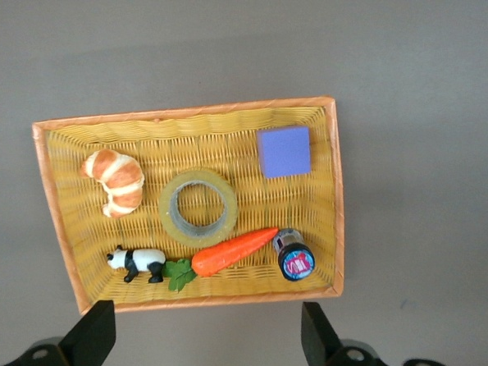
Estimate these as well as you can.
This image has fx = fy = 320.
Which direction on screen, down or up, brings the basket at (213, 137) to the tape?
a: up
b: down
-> b
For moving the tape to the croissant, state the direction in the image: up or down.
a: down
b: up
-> b
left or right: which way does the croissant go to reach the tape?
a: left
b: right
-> b
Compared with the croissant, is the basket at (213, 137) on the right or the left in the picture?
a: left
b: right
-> b
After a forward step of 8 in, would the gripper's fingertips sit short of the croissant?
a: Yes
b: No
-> a
